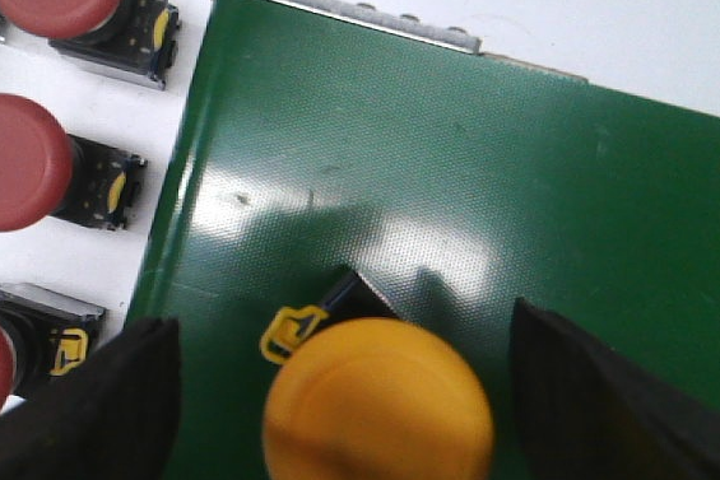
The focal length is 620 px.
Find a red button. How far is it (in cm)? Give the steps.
Location: (3, 153)
Edge pixels: (3, 94), (3, 229)
Span in the image = 229 - 94 = 135 px
Physical span ≈ 3.6 cm
Depth = focal length * physical span / span in the image = 620 * 3.6 / 135 = 16.5 cm
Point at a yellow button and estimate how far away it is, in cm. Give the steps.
Location: (380, 430)
Edge pixels: (264, 431), (493, 431)
Span in the image = 493 - 264 = 229 px
Physical span ≈ 4.2 cm
Depth = focal length * physical span / span in the image = 620 * 4.2 / 229 = 11.4 cm
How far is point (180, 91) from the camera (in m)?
0.244
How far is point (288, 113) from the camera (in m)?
0.177
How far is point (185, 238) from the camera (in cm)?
17.6
